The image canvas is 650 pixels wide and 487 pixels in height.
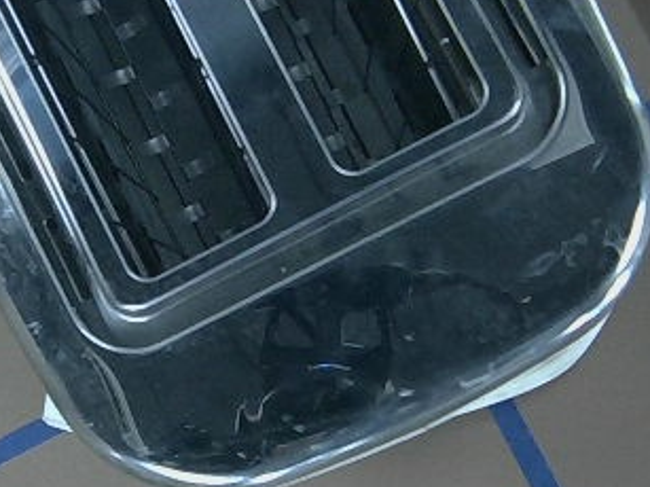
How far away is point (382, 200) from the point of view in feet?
0.74

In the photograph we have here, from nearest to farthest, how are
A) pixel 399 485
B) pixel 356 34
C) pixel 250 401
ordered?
pixel 250 401, pixel 356 34, pixel 399 485

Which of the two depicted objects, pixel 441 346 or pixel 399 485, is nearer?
pixel 441 346

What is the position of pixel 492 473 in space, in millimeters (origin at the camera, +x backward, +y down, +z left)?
(-400, 92, -66)

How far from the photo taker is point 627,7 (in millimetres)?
418

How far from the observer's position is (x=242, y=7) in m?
0.23

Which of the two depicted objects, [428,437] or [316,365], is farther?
[428,437]

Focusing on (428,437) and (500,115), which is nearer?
(500,115)

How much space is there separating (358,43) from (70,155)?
170 mm

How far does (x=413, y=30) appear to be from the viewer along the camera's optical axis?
0.26 m

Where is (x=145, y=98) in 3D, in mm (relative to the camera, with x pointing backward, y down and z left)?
(-323, -48, 59)

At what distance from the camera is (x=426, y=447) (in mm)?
401

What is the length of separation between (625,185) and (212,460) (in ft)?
0.36

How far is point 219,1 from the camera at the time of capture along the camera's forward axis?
23.1 cm

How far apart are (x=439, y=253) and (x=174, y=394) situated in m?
0.07

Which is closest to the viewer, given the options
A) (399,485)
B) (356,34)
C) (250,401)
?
(250,401)

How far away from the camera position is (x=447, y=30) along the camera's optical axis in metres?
0.23

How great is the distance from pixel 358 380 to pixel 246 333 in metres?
0.03

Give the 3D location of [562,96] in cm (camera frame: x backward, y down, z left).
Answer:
(-22.7, -3.2, -5.1)

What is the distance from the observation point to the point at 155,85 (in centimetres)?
32.3

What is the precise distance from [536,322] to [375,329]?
35 millimetres

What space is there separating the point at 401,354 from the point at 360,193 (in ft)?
0.12

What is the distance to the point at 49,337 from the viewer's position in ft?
0.73
